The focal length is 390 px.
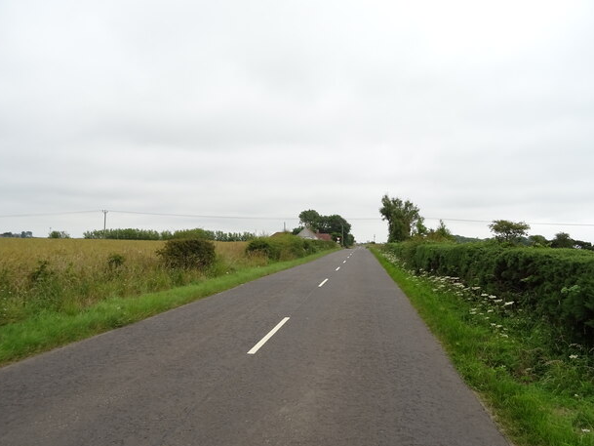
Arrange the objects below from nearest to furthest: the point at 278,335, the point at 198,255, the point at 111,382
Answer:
the point at 111,382 → the point at 278,335 → the point at 198,255

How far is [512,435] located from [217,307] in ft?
25.8

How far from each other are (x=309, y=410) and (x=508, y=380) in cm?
280

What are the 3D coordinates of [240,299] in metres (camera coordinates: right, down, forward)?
(-1.74, 2.35, 11.88)

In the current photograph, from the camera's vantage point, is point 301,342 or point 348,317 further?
point 348,317

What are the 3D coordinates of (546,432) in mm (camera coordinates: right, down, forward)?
(2359, 1984, 3612)

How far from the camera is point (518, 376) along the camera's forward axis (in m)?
5.32

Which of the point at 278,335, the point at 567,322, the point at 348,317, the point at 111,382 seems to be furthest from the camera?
the point at 348,317

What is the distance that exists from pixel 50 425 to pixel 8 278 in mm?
7590

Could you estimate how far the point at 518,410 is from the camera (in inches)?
161

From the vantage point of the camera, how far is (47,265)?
10731mm

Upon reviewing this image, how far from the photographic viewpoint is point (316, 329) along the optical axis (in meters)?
7.99

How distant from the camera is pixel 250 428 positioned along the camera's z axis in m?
3.67

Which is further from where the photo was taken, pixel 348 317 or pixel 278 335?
pixel 348 317

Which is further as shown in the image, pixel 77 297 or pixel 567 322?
pixel 77 297

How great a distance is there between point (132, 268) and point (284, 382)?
36.3 ft

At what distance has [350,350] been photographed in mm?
6471

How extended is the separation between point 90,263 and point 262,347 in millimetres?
9256

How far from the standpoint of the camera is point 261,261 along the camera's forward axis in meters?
27.6

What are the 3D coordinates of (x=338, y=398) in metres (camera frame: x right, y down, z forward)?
(0.49, 2.04, 4.46)

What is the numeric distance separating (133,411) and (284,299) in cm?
809

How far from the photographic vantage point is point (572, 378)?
4.95m

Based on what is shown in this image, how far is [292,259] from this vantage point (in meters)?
37.3
